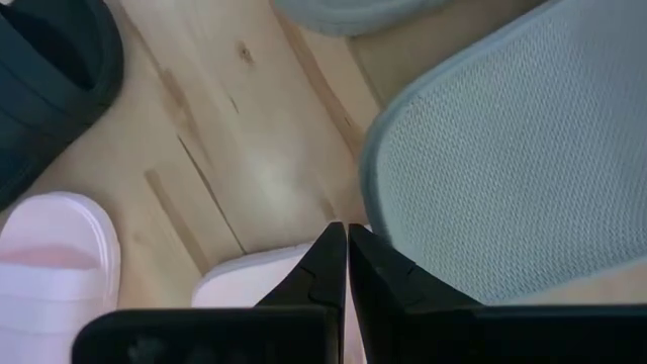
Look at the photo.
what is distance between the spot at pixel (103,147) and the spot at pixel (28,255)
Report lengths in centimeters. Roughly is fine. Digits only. 11
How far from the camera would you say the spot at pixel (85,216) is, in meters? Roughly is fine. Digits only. 0.26
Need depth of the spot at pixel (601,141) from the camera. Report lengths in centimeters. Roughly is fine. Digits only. 10
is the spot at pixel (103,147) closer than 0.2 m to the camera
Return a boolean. False
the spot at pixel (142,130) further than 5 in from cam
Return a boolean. True
